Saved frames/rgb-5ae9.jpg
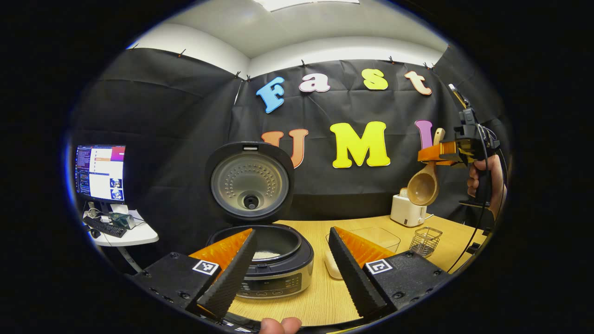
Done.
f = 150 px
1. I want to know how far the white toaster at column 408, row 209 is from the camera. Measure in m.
0.529 metres
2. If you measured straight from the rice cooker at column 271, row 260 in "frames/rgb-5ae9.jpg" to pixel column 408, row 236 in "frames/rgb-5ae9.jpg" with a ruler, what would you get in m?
0.596 metres
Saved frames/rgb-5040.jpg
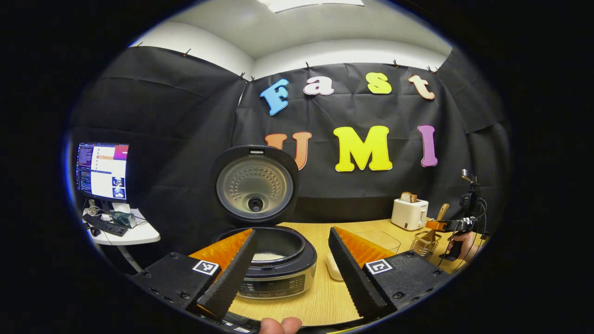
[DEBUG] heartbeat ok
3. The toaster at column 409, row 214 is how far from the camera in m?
0.521 metres
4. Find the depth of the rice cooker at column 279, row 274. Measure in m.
0.166 metres
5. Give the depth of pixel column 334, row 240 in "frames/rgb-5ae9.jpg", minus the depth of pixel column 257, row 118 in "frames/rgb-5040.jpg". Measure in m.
-0.927 metres
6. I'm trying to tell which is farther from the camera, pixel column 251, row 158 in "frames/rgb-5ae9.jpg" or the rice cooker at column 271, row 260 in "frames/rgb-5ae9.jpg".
Pixel column 251, row 158 in "frames/rgb-5ae9.jpg"
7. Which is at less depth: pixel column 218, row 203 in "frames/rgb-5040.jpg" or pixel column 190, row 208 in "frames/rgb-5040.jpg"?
Pixel column 218, row 203 in "frames/rgb-5040.jpg"
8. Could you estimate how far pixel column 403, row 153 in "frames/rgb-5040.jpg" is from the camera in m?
0.674 metres
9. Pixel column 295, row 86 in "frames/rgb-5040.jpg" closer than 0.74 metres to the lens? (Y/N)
N
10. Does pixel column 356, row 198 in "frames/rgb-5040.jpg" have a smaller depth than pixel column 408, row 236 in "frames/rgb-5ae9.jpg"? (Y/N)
N
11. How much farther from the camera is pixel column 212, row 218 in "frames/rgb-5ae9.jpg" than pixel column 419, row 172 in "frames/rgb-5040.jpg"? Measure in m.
0.230 metres
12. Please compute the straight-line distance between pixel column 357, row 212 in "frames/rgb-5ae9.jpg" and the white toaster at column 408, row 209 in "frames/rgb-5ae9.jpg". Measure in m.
0.310 metres
